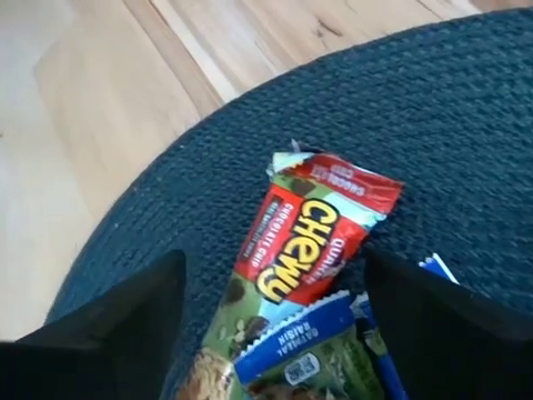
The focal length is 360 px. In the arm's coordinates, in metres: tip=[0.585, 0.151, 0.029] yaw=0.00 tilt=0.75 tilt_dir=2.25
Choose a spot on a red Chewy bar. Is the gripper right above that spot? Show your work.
Red Chewy bar: at (308, 240)
Where the gripper would land: (277, 261)
Error right in the picture ≈ 0.009 m
Error up in the picture ≈ 0.006 m
Picture right, in the arm's axes = (cos(yaw), sin(yaw)) = (cos(0.00), sin(0.00)) = (1.000, 0.000)
Picture up, in the arm's axes = (-sin(yaw), cos(yaw)) = (0.000, 1.000)
Move = error right × picture right + error up × picture up = 0.009 × (1.000, 0.000) + 0.006 × (0.000, 1.000) = (0.009, 0.006) m
Goal = tip + move = (0.585, 0.151) + (0.009, 0.006) = (0.594, 0.157) m
Length of the move = √(0.009² + 0.006²) = 0.011 m
Lined up (within 0.02 m)? 0.011 < 0.02, so yes
